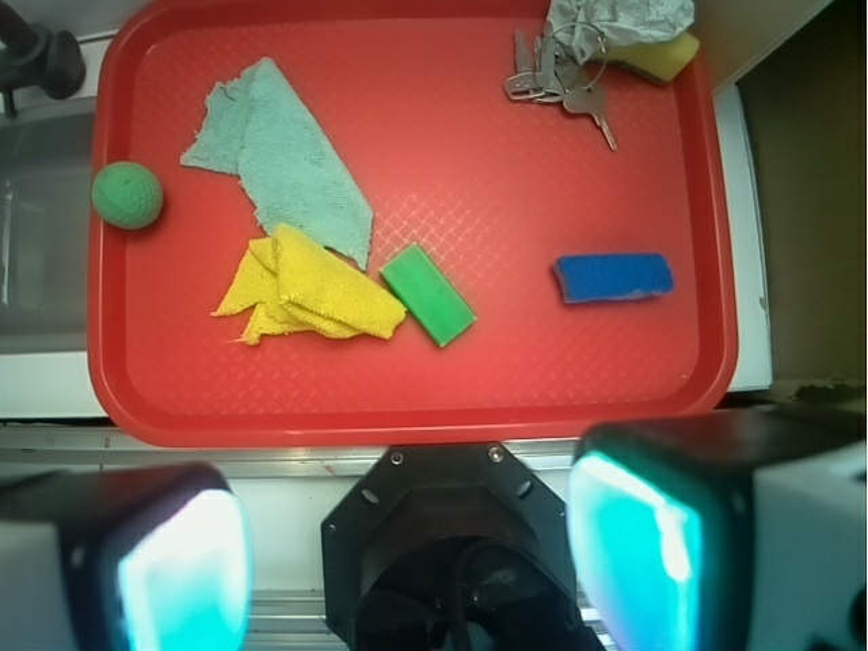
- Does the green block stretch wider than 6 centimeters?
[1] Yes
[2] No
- [2] No
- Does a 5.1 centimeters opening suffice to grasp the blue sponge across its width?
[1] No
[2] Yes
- [2] Yes
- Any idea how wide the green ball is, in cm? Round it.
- 4 centimeters.
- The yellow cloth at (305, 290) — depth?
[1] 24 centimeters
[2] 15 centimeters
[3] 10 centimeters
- [1] 24 centimeters
